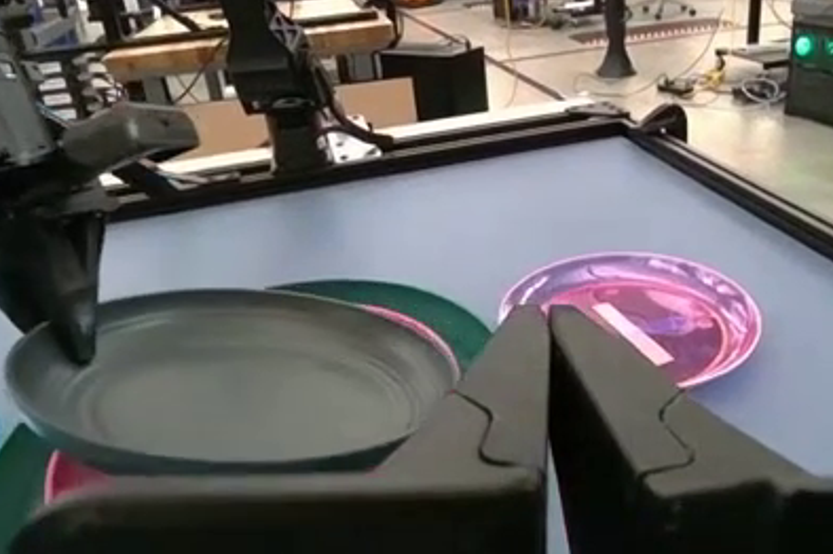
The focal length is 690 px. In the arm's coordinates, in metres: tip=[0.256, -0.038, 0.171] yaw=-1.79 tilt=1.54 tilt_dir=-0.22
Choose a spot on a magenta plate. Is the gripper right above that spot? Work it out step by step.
Magenta plate: pixel (639, 314)
Spot straight below the gripper: below the picture
Error right in the picture ≈ 0.077 m
Error up in the picture ≈ 0.304 m
Picture right, in the arm's axes = (cos(yaw), sin(yaw)) = (cos(-1.79), sin(-1.79)) = (-0.217, -0.976)
Picture up, in the arm's axes = (-sin(yaw), cos(yaw)) = (0.976, -0.217)
Move = error right * picture right + error up * picture up = 0.077 * (-0.217, -0.976) + 0.304 * (0.976, -0.217) = (0.280, -0.141) m
New position = tip + move = (0.256, -0.038) + (0.280, -0.141) = (0.536, -0.179) m
Length of the move = sqrt(0.280^2 + (-0.141)^2) = 0.313 m
Lined up (within 0.02 m)? 0.313 >= 0.02, so no
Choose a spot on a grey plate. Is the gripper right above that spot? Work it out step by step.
Grey plate: pixel (242, 385)
Spot straight below the gripper: below the picture
Error right in the picture ≈ -0.131 m
Error up in the picture ≈ 0.164 m
Picture right, in the arm's axes = (cos(yaw), sin(yaw)) = (cos(-1.79), sin(-1.79)) = (-0.217, -0.976)
Picture up, in the arm's axes = (-sin(yaw), cos(yaw)) = (0.976, -0.217)
Move = error right * picture right + error up * picture up = -0.131 * (-0.217, -0.976) + 0.164 * (0.976, -0.217) = (0.188, 0.092) m
New position = tip + move = (0.256, -0.038) + (0.188, 0.092) = (0.444, 0.054) m
Length of the move = sqrt(0.188^2 + 0.092^2) = 0.209 m
Lined up (within 0.02 m)? 0.209 >= 0.02, so no
